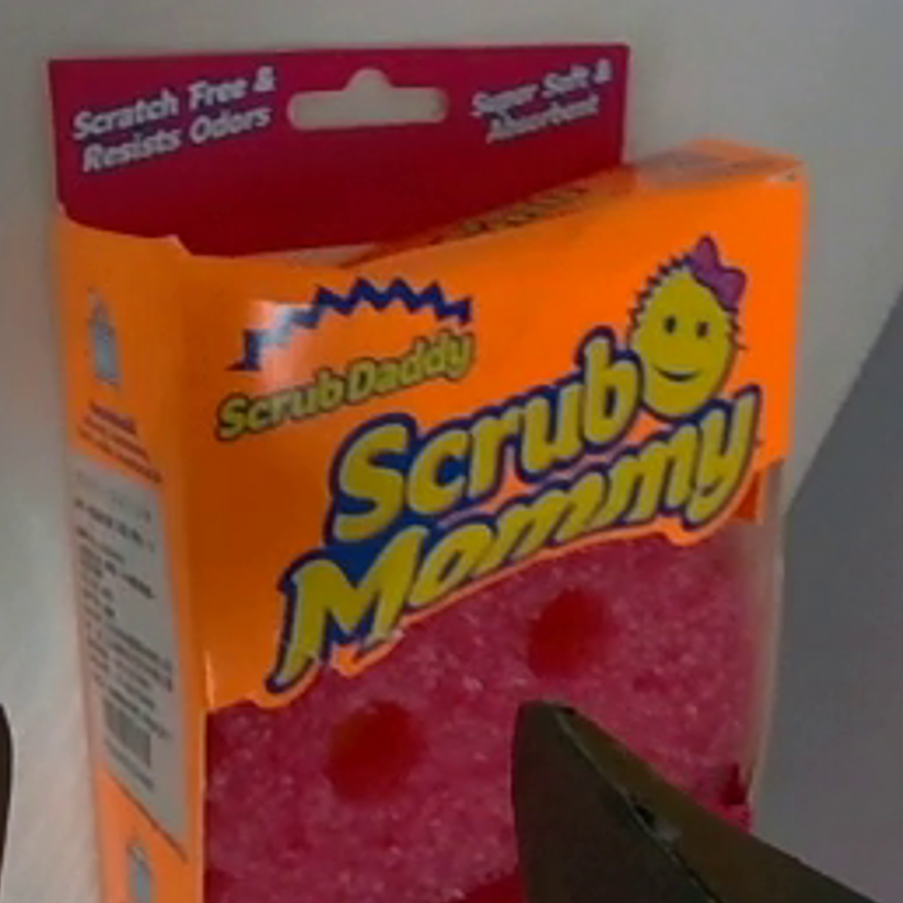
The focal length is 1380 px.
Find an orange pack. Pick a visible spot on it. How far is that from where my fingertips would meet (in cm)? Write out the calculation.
Where the fingertips would meet: pixel (256, 709), depth ≈ 14.9 cm
Orange pack: pixel (435, 379), depth ≈ 17.0 cm
Ahead = object depth - fingertip depth = 17.0 - 14.9 = 2.1 cm
Right of the fingertips ≈ 2.2 cm
Down from the fingertips ≈ -3.8 cm
Total distance = sqrt(ahead^2 + right^2 + down^2) = sqrt(2.1^2 + 2.2^2 + (-3.8)^2) = 4.9 cm
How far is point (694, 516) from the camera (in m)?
0.202
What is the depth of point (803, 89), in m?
0.246
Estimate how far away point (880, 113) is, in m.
0.256
